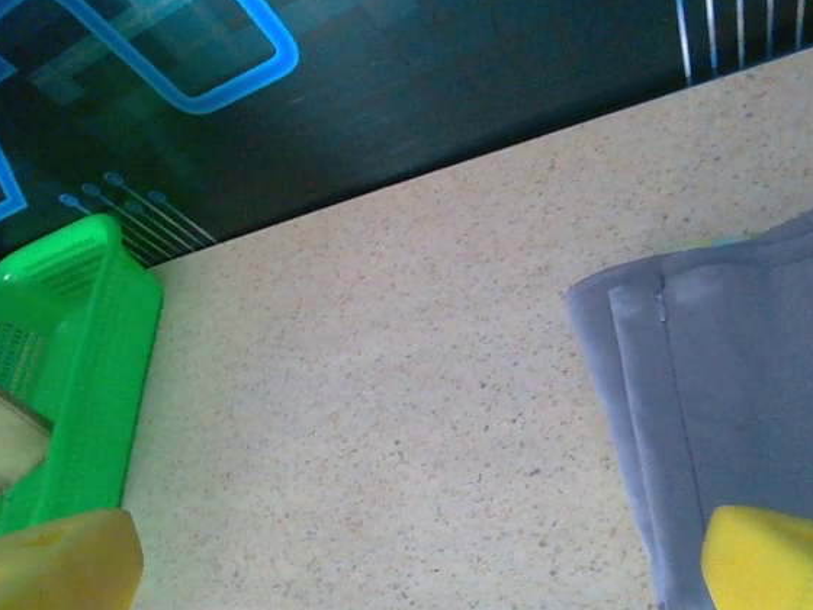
Question: Find the left/right offset of the cloth near column 730, row 353 relative to the tips of the gripper. (in cm) A rough figure will do. Just the number. Use signs: + is right.
Answer: +15

Question: Measured only along the gripper's pointing direction, how far away from the fingertips is the cloth near column 730, row 353 in cm? A rough figure will do. Just the number.
Answer: 18

